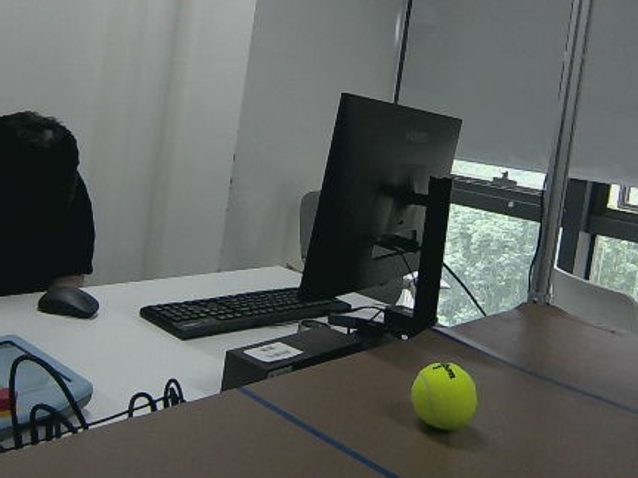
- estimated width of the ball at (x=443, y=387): 3 inches
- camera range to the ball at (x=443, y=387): 28 inches
